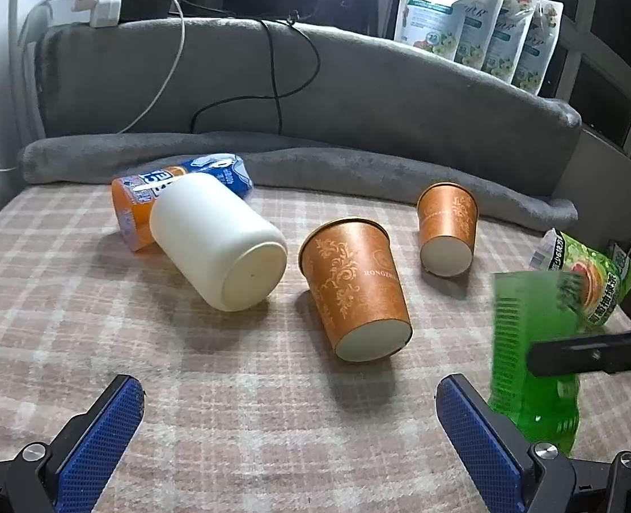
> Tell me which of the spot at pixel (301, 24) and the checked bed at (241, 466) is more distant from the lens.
The spot at pixel (301, 24) is further.
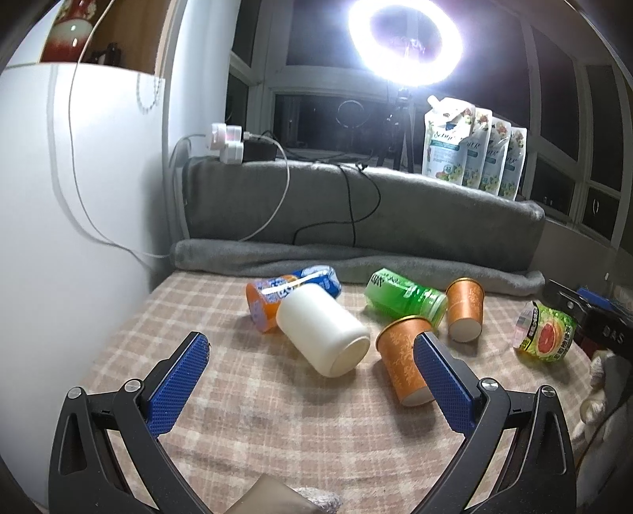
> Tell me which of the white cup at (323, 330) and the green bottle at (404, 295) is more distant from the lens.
The green bottle is further.
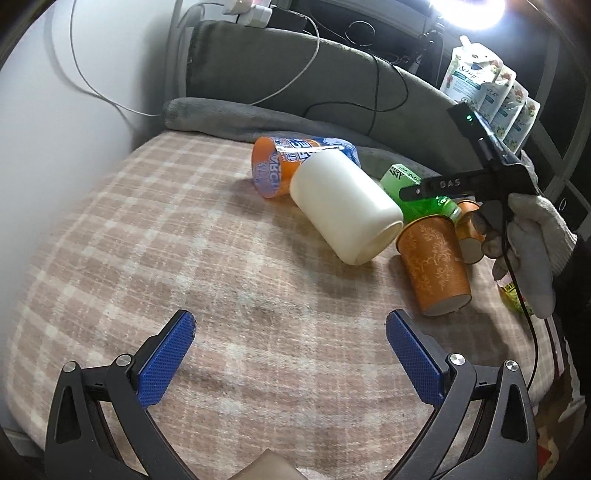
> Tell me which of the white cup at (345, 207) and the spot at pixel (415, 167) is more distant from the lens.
The spot at pixel (415, 167) is further.
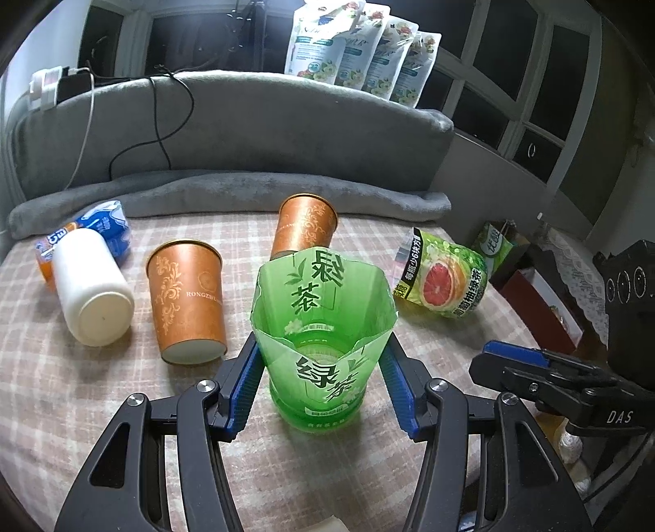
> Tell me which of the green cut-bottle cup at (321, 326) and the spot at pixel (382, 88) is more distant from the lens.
The spot at pixel (382, 88) is further.
